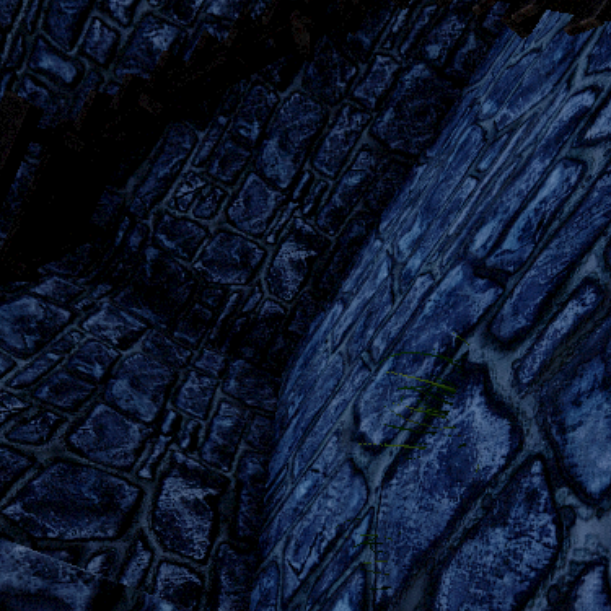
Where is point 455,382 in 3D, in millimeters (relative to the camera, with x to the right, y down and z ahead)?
(834, 423, 2781)

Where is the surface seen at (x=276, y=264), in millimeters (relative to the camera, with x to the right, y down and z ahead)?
(-366, -558, 7360)

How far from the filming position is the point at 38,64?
668cm

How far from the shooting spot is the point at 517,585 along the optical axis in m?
1.66

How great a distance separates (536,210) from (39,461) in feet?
12.8

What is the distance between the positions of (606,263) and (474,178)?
237 centimetres

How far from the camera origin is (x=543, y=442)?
190 cm

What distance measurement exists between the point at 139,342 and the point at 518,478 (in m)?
5.18

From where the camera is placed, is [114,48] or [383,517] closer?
[383,517]

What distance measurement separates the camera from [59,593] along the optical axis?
156 centimetres

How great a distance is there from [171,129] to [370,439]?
506 centimetres

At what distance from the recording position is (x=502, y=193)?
3578 millimetres

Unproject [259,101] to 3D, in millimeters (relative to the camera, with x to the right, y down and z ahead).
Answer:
(-528, -2539, 6718)

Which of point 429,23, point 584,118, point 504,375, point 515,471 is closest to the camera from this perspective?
point 515,471

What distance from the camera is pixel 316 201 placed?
708cm

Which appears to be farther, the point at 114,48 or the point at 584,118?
the point at 114,48

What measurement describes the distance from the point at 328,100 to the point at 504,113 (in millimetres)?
2765

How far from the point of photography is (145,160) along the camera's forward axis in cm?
698

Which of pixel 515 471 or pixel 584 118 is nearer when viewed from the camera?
pixel 515 471

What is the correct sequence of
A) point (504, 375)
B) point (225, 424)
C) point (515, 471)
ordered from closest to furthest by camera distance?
point (515, 471), point (504, 375), point (225, 424)

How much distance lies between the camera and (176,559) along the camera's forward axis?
154 inches

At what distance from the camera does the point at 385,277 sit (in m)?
5.23

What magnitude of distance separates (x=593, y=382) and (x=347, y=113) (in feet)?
18.5
